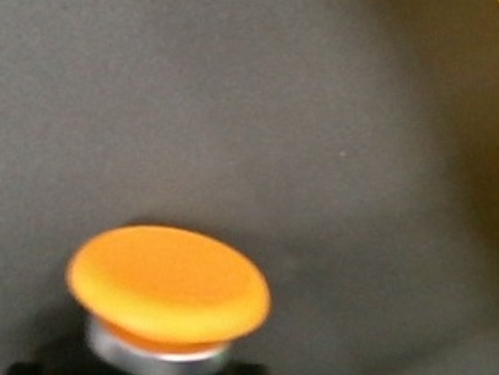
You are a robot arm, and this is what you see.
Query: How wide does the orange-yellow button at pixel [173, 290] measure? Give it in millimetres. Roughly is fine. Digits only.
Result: 38
